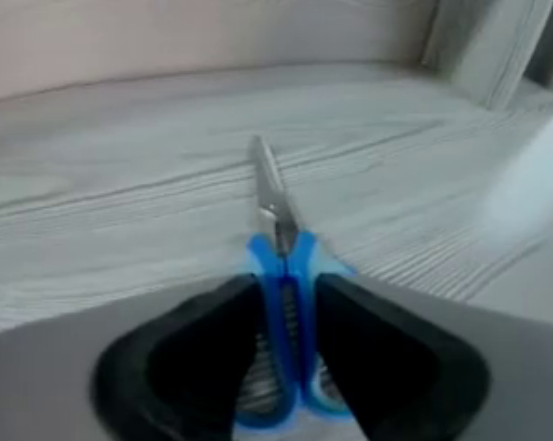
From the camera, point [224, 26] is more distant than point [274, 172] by 1.7 in.
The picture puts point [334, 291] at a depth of 3.8 in.
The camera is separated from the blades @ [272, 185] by 6.1 in.
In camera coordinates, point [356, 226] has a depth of 5.6 in.
